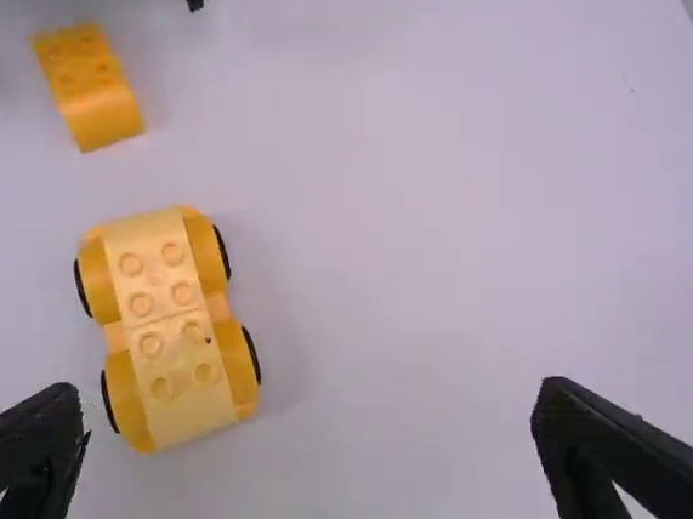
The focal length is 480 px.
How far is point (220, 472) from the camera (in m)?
0.208
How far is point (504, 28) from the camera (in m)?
0.310
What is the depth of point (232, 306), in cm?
22.7
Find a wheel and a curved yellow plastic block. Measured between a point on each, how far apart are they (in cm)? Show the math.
Wheel: pixel (248, 337), depth ≈ 20.3 cm
Curved yellow plastic block: pixel (89, 85), depth ≈ 21.2 cm
Difference across the image ≈ 13.3 cm
Depth difference = 21.2 - 20.3 = 0.9 cm
Total distance = sqrt(difference across the image^2 + depth difference^2) = sqrt(13.3^2 + 0.9^2) = 13.3 cm
